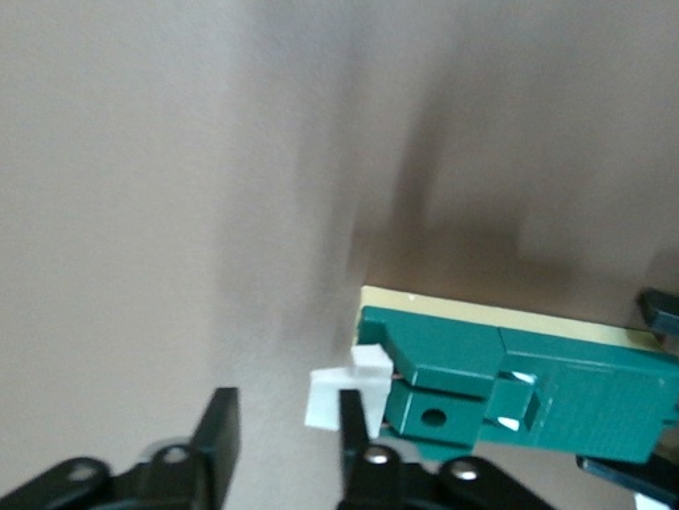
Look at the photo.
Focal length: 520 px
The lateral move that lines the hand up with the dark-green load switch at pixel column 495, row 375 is 2.7 inches to the right.
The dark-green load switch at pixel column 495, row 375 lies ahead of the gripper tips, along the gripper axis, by 0.3 inches.
